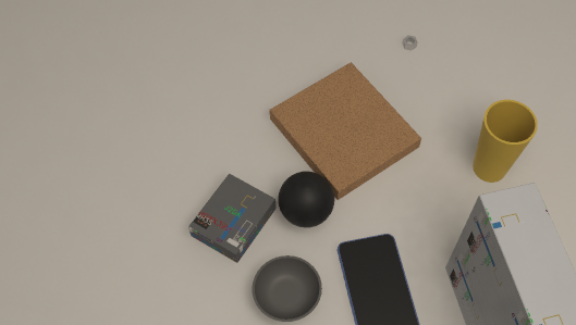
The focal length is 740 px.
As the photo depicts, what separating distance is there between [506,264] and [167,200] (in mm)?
455

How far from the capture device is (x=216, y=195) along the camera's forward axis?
0.938 meters

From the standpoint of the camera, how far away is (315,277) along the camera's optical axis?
88.9cm

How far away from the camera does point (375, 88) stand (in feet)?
3.350

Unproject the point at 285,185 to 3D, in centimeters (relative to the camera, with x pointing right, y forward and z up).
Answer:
(-0.3, 91.0, -2.8)

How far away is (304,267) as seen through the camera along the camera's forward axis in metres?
0.899

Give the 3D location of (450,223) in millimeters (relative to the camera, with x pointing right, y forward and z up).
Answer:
(210, 945, -79)

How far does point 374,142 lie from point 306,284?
0.212 m

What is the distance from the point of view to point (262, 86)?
3.464 ft

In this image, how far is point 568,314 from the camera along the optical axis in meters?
0.676

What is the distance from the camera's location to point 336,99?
3.323 feet

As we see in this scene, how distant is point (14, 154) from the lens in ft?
3.297

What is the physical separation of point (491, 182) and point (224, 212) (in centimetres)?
35.4

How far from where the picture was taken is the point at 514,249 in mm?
710

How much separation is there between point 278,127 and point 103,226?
0.263 meters

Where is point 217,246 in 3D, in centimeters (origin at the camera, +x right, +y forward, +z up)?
(-8.7, 91.3, -10.3)
